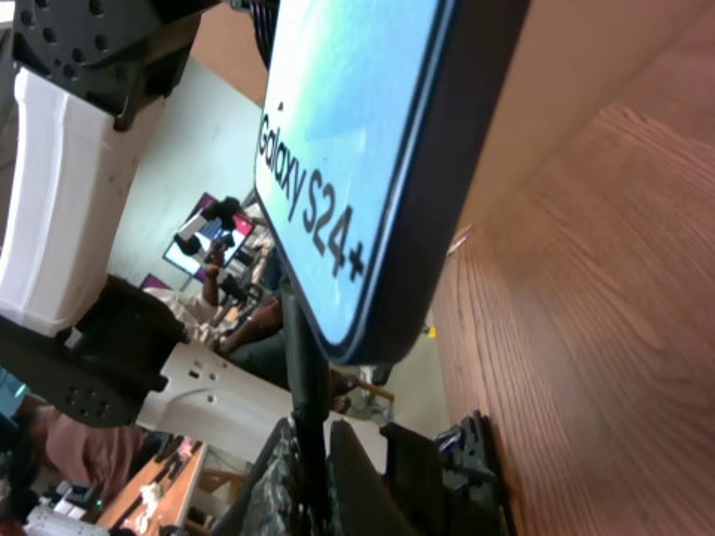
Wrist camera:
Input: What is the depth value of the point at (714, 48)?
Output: 26.3 in.
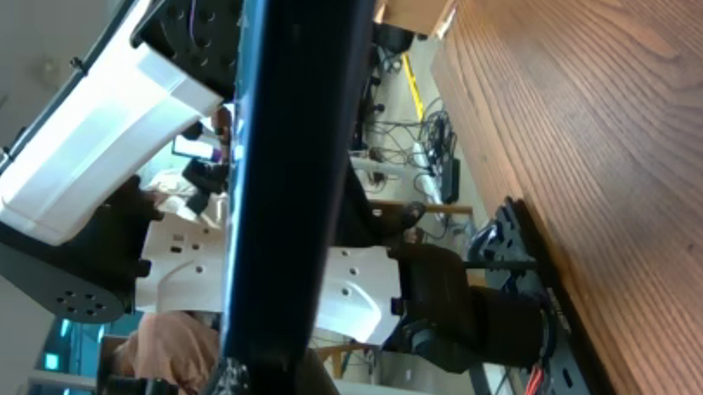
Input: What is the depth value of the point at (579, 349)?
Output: 18.6 in.
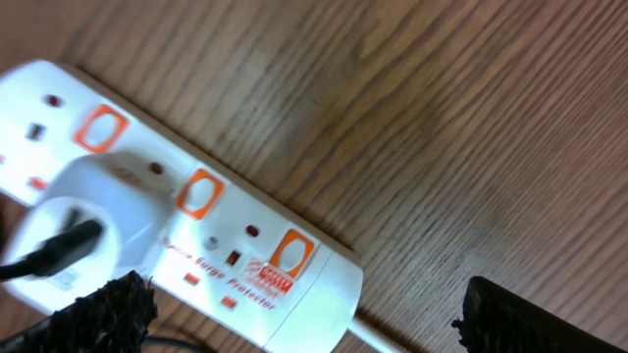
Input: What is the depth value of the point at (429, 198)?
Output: 7.1 in.
